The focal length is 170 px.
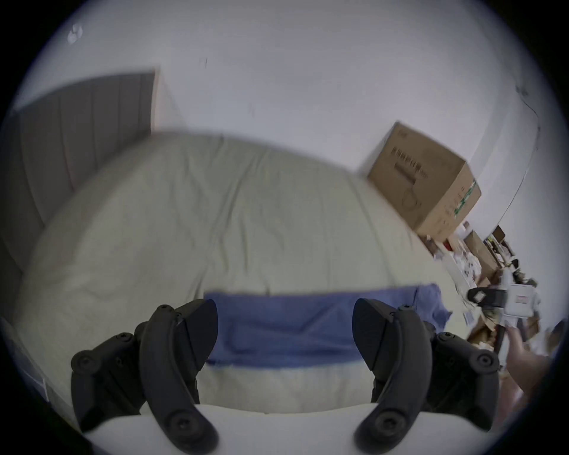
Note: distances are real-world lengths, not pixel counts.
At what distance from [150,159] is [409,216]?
126.1 centimetres

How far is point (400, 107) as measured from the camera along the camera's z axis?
789mm

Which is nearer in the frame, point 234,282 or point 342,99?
point 234,282

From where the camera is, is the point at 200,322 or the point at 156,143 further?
the point at 156,143

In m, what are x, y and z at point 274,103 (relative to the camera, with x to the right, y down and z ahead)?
(-0.059, -0.695, 0.774)

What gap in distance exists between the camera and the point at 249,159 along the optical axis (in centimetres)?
65.6

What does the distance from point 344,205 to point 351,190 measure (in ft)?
0.68

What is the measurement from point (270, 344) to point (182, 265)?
202mm

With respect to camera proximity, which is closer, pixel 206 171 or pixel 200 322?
pixel 200 322

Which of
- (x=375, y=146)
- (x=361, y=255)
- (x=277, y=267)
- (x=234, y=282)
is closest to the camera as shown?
(x=234, y=282)

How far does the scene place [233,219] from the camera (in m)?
0.39

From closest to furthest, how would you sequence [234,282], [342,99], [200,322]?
[200,322]
[234,282]
[342,99]

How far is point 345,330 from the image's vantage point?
0.27 metres

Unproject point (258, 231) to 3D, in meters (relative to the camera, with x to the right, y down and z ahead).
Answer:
(-0.061, 0.007, 0.386)

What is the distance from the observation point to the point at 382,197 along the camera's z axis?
935 millimetres

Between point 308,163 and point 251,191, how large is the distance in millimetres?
484

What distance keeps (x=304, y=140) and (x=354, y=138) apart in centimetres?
35.1

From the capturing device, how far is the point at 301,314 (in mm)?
273

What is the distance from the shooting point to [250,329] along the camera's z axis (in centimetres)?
22.9

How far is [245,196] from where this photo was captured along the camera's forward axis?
18.25 inches

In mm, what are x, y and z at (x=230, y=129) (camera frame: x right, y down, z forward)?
(-318, -575, 838)

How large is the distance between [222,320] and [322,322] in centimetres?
17.4

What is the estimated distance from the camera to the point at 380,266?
0.44 meters
